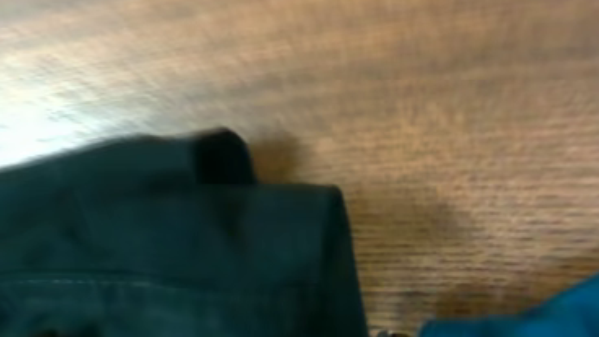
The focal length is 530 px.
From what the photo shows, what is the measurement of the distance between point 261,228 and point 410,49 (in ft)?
0.202

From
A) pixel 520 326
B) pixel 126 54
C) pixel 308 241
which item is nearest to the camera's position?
pixel 520 326

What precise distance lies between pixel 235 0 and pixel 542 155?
0.303 ft

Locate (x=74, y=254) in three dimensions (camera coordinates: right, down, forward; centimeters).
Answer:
(-7.1, 2.7, 15.9)

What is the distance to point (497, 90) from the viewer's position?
138 millimetres

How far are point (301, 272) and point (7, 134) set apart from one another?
11.4 cm

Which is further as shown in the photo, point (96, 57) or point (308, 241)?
point (96, 57)

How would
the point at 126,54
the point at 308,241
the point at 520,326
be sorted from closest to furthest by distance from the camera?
1. the point at 520,326
2. the point at 308,241
3. the point at 126,54

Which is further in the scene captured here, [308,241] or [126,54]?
[126,54]

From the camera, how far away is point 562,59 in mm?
135

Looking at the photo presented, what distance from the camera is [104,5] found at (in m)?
0.167

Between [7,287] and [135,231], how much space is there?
5.5 centimetres

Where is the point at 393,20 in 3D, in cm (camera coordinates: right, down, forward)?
(2.4, -4.0, 14.5)

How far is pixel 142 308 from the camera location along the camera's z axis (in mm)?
152

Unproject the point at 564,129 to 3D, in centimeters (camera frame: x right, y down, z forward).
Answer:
(6.1, -0.9, 13.4)

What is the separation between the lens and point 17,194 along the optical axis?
0.168 m

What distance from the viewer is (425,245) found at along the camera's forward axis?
0.139 m

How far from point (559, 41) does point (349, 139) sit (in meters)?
0.055

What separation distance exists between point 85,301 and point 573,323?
5.06 inches

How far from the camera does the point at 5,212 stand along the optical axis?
0.552 ft

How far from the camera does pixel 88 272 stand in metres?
0.157

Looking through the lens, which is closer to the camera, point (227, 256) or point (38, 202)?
point (227, 256)

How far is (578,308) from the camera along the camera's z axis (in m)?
0.116
